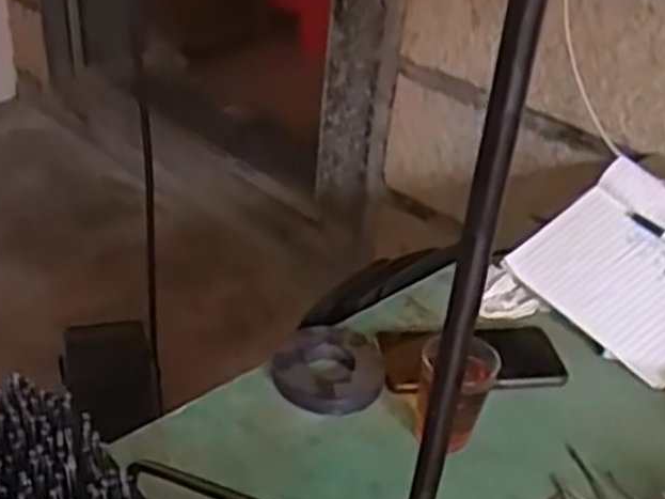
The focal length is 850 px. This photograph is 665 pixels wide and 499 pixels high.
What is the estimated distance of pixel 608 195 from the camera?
896 mm

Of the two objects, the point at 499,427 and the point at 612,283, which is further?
the point at 612,283

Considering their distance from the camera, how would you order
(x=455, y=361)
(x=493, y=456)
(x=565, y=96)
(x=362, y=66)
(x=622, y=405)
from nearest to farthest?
(x=455, y=361)
(x=493, y=456)
(x=622, y=405)
(x=565, y=96)
(x=362, y=66)

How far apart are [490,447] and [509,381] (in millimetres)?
84

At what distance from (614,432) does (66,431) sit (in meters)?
0.45

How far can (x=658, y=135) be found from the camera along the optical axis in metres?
1.16

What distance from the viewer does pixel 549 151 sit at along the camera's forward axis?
1.32 m

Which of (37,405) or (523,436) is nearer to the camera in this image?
(37,405)

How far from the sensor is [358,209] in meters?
1.68

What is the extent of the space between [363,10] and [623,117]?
19.60 inches

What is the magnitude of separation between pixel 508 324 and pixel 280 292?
0.98m

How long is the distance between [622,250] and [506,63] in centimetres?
67.7

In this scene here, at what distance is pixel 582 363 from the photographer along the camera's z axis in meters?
0.79

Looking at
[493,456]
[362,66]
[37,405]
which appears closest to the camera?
[37,405]

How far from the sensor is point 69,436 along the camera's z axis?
1.605 feet

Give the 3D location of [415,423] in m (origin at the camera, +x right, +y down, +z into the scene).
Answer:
(0.067, 0.141, 0.683)

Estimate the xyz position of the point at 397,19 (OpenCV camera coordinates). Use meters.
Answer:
(0.104, -0.375, 1.468)

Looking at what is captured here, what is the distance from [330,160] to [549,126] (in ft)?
1.59

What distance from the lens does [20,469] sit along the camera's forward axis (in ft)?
1.51

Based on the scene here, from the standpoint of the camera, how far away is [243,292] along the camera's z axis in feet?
5.85

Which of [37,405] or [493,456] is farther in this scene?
[493,456]

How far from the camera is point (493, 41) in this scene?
128.3 cm

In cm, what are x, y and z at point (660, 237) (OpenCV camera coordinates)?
(32.1, -0.9, 86.9)
